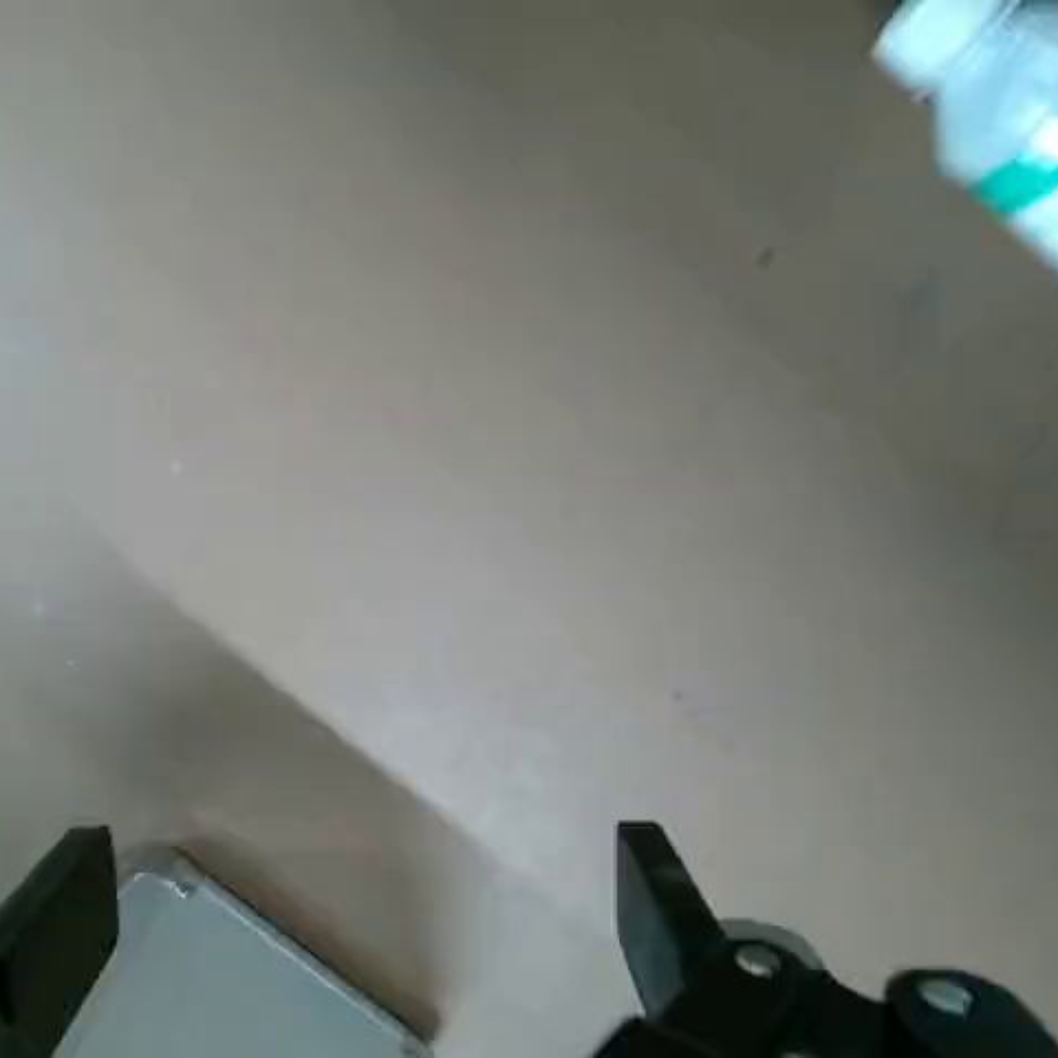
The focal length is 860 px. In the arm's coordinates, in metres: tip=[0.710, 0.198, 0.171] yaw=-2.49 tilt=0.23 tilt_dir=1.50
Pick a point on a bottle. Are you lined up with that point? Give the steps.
Bottle: pixel (1017, 76)
Spot straight below the gripper: (467, 552)
Error right in the image ≈ 0.145 m
Error up in the image ≈ 0.147 m
Image right, in the arm's axes = (cos(yaw), sin(yaw)) = (cos(-2.49), sin(-2.49)) = (-0.795, -0.606)
Image up, in the arm's axes = (-sin(yaw), cos(yaw)) = (0.606, -0.795)
Move = error right × image right + error up × image up = 0.145 × (-0.795, -0.606) + 0.147 × (0.606, -0.795) = (-0.026, -0.205) m
Target = tip + move = (0.710, 0.198) + (-0.026, -0.205) = (0.684, -0.007) m
Length of the move = √((-0.026)² + (-0.205)²) = 0.207 m
Lined up (within 0.02 m)? 0.207 ≥ 0.02, so no
